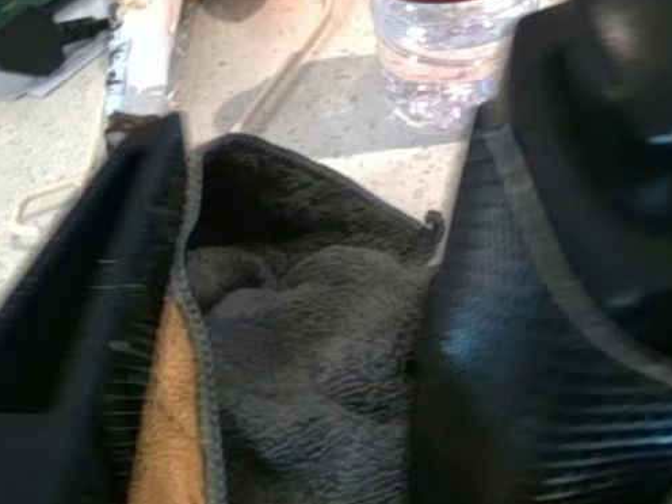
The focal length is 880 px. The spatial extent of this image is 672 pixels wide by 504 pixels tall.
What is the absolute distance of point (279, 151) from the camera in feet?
0.91

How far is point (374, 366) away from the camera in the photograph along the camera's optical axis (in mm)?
230

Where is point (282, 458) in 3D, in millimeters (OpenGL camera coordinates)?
(-13, -50, -221)

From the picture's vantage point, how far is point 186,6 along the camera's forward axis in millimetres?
413

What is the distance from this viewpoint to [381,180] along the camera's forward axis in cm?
33.1

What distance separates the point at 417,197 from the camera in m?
0.32

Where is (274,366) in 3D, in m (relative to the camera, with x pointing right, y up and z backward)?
(-0.015, -0.029, -0.231)

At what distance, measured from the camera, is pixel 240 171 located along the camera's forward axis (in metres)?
0.27

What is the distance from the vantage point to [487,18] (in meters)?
0.31

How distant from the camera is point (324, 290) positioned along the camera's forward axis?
0.25 m

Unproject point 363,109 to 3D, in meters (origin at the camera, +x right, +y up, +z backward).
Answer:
(0.012, 0.060, -0.364)

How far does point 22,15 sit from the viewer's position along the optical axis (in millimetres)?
411
